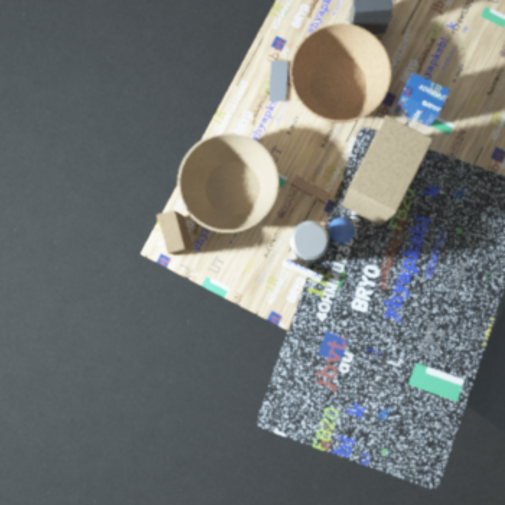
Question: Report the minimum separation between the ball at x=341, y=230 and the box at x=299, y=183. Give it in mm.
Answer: 30

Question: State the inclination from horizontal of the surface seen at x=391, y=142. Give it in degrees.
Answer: 0

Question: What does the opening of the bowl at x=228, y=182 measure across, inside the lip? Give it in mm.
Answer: 142

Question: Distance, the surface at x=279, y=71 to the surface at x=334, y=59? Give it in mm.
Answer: 89

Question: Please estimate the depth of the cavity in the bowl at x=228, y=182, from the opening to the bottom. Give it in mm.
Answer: 63

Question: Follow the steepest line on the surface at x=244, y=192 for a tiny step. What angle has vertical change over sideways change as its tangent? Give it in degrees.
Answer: 0

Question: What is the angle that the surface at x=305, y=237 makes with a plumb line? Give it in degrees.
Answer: 90

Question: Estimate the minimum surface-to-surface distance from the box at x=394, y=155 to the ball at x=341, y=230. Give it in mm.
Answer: 16

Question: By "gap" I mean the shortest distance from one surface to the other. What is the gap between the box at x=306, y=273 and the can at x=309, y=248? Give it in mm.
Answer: 7

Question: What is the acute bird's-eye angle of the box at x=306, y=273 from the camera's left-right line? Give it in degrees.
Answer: 25

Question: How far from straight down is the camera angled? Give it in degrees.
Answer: 6

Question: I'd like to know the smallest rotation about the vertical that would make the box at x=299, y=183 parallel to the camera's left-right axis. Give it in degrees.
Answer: 29

